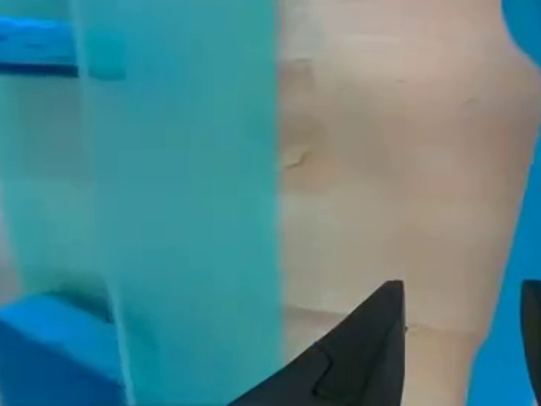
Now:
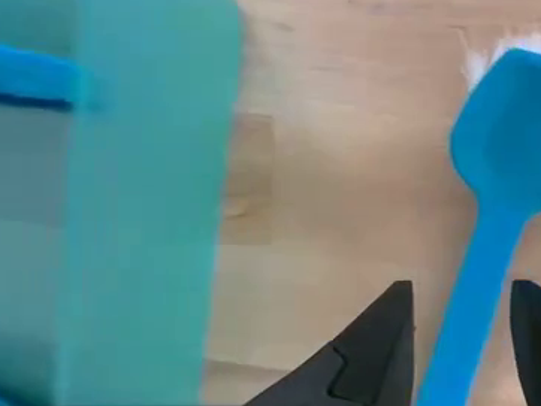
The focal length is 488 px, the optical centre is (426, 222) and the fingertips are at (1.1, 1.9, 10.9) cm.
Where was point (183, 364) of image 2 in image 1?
[258, 310]
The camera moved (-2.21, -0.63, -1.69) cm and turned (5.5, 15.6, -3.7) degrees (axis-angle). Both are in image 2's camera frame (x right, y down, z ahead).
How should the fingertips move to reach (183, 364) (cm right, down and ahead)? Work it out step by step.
Match in image 1: (258, 310)
Lens distortion: small
Corrected for the turn = (258, 310) rotated by (-5.5, -15.6, 3.7) degrees = (74, 359)
Parallax in x = 74 - 183 = -109 px
Pixels from centre = 74 - 426 = -352 px
Depth = (focal length * move right - pixels from centre * move ahead) / parallax = (488 * (-2.21) - (-352) * (-1.69)) / (-109) = (-1078.48 - 594.88) / (-109) = -1673.36 / (-109) = 15.4 cm
Right of the camera = (x - centre x) * depth / focal length = (183 - 426) * 15.4 / 488 = -7.7 cm
Down from the camera = (y - centre y) * depth / focal length = (364 - 222) * 15.4 / 488 = 4.5 cm
From the fingertips = (right, down, depth) - fingertips = (-7.7, 4.5, 15.4) - (1.1, 1.9, 10.9) = (-8.8, 2.6, 4.5) cm
Between the fingers? no
